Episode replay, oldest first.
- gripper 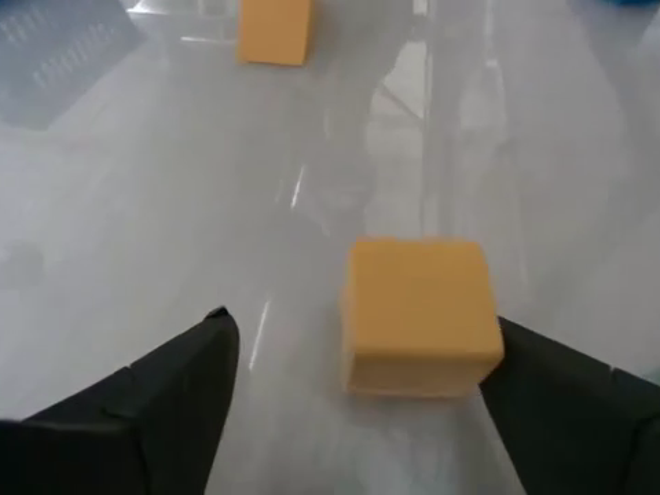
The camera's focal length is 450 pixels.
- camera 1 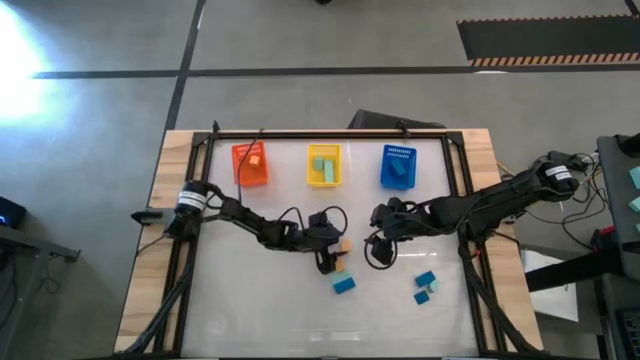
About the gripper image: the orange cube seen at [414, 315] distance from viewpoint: 9.1 centimetres
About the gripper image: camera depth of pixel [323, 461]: 9.9 centimetres
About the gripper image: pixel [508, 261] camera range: 13.4 centimetres
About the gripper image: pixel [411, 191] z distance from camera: 14.9 centimetres
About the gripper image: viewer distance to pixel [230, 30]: 20.3 centimetres
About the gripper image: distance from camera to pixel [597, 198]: 15.2 centimetres
